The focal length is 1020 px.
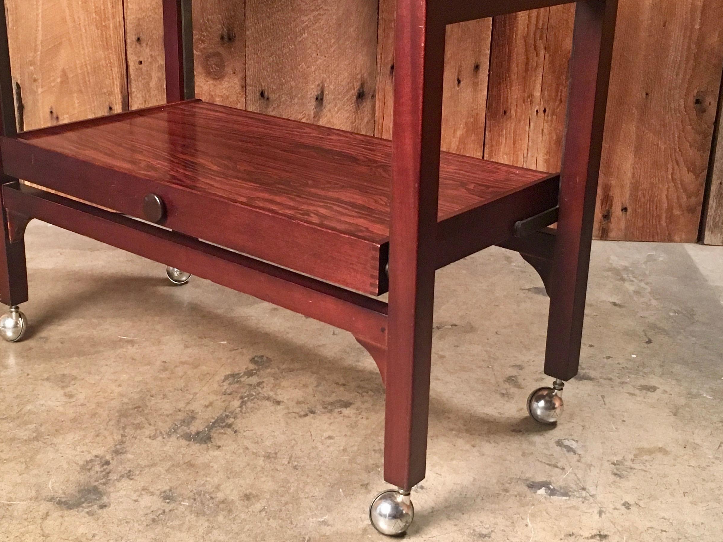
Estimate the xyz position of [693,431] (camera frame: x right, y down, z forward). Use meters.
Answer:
(0.54, 0.26, 1.71)

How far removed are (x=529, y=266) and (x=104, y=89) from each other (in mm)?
1147

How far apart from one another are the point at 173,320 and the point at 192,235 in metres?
0.52

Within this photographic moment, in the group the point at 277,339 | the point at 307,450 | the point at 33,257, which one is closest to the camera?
the point at 307,450

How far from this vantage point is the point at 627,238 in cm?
256

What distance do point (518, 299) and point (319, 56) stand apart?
2.50 feet

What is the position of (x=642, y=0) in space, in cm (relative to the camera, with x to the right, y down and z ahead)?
(63, -61, 233)

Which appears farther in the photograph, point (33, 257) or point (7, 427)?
point (33, 257)

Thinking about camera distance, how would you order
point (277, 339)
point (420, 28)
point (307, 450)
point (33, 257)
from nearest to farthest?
point (420, 28) → point (307, 450) → point (277, 339) → point (33, 257)

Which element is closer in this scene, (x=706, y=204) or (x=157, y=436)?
(x=157, y=436)

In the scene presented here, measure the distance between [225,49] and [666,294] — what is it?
118cm

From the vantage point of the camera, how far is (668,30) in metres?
2.36

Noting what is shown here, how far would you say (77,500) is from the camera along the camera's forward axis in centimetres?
147

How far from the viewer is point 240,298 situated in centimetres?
219

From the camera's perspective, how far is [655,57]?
238cm

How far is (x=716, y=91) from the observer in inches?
94.8

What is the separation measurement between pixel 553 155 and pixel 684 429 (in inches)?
37.6

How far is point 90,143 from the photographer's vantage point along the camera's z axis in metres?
1.81

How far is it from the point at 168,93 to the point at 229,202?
31.8 inches

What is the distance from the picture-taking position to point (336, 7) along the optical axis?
94.9 inches

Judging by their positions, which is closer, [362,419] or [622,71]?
[362,419]

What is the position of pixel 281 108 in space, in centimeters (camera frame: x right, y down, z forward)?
(-20, -40, 251)

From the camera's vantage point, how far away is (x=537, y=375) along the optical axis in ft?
6.22
